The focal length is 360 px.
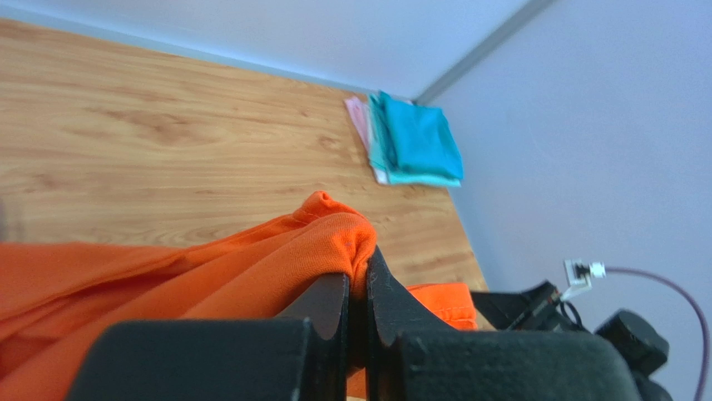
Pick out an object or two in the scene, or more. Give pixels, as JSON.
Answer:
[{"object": "orange t-shirt", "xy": [251, 259]}]

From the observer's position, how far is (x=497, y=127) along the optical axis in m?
0.94

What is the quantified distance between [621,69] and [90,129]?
948 millimetres

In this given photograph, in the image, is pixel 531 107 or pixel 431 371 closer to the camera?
pixel 431 371

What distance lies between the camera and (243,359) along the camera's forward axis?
0.03m

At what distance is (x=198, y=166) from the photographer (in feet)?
1.83

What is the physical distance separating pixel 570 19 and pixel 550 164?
318 millimetres

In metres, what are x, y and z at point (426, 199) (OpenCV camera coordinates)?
(0.161, -0.013, 0.891)

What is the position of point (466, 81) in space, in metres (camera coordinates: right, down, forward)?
(0.290, -0.337, 0.992)

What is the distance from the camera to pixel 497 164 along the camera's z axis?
939 mm

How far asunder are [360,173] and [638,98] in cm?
57.8

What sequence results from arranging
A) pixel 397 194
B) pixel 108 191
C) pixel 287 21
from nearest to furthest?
pixel 108 191, pixel 287 21, pixel 397 194

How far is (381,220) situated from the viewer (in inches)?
29.90

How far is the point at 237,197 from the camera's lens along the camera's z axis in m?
0.57

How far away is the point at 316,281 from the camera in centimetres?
10.1

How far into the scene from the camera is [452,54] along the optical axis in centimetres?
93.0

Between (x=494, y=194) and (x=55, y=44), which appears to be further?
(x=494, y=194)

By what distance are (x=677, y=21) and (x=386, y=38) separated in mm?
548
